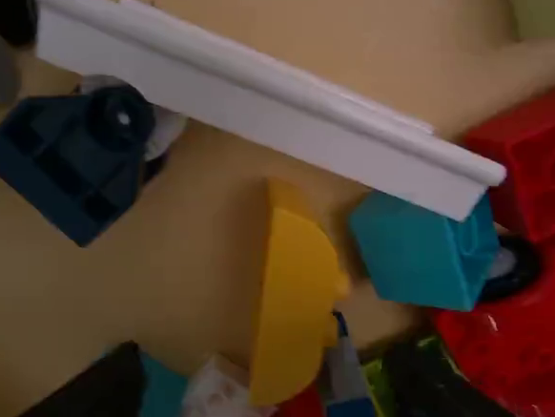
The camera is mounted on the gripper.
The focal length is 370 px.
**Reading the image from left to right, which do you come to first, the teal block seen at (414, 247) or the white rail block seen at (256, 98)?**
the white rail block

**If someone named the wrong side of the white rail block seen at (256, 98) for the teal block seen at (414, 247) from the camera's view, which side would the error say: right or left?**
left

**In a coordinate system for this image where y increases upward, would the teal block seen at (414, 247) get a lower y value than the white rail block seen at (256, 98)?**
yes

